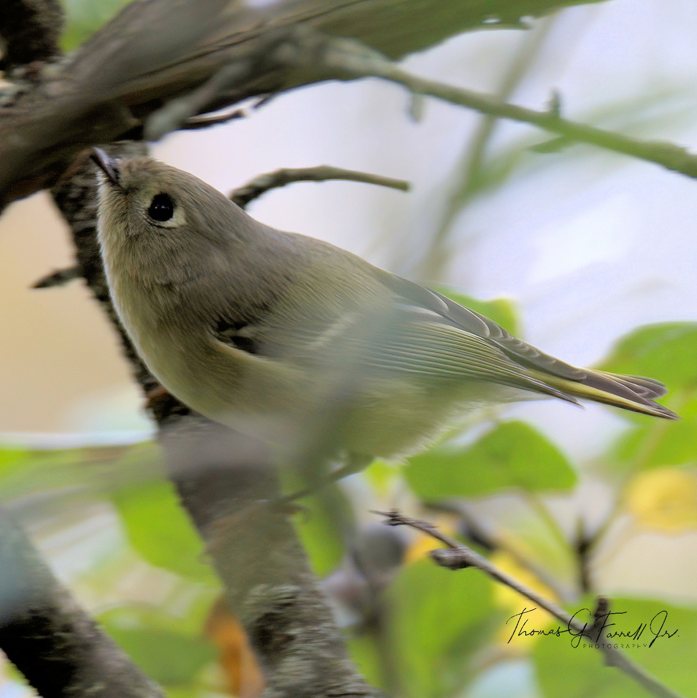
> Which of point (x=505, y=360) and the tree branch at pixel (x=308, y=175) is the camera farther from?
Point (x=505, y=360).
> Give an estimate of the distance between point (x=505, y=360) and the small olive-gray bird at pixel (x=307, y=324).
1.4 inches.
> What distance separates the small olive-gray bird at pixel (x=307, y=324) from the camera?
6.8 inches.
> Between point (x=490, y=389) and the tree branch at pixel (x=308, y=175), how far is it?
2.0 inches.
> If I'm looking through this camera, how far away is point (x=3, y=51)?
6.8 inches.
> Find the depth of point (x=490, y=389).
7.1 inches.
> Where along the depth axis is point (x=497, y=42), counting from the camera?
5.2 inches.
